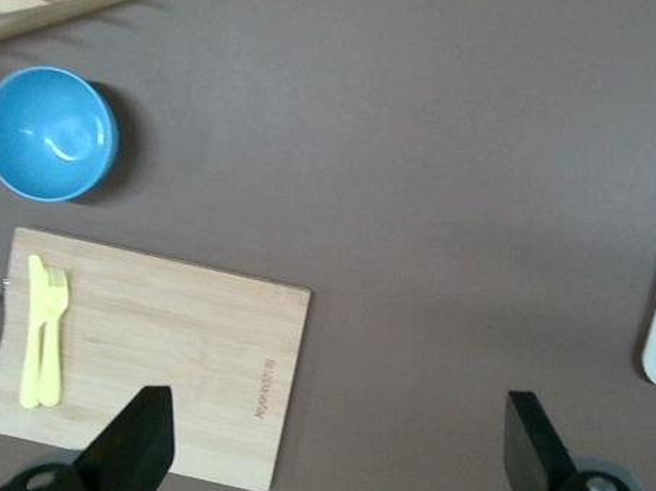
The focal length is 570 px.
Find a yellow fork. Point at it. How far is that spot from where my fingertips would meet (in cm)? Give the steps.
Where the fingertips would meet: at (340, 422), depth ≈ 16.4 cm
Yellow fork: at (51, 331), depth ≈ 61.4 cm
Ahead = object depth - fingertip depth = 61.4 - 16.4 = 45.0 cm
Right of the fingertips ≈ -34.5 cm
Down from the fingertips ≈ 7.2 cm
Straight-line distance = √(ahead² + right² + down²) = √(45.0² + (-34.5)² + 7.2²) = 57.2 cm
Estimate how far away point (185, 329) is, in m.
0.617
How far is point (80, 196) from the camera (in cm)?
62.0
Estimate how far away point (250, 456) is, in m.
0.629
